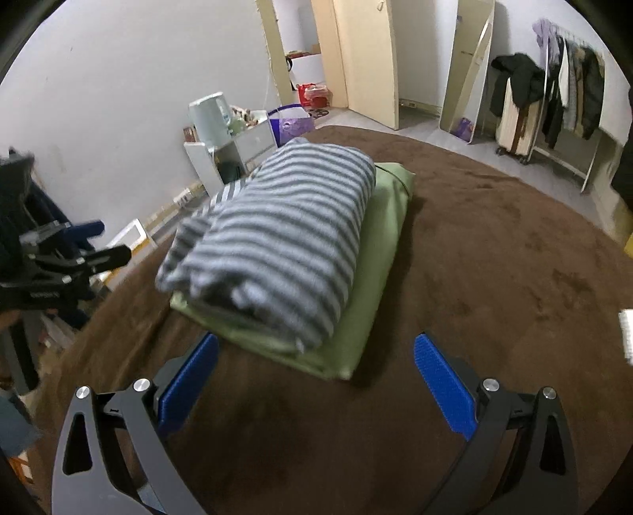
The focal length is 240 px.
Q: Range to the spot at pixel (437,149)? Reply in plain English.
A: About 513 millimetres from the camera.
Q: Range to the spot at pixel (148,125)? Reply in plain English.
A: About 859 millimetres from the camera.
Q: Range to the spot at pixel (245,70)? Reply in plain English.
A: About 1108 millimetres from the camera.
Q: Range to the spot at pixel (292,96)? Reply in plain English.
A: About 1502 millimetres from the camera.
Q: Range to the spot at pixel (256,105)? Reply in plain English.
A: About 1326 millimetres from the camera.
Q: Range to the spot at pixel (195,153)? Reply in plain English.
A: About 1052 millimetres from the camera.
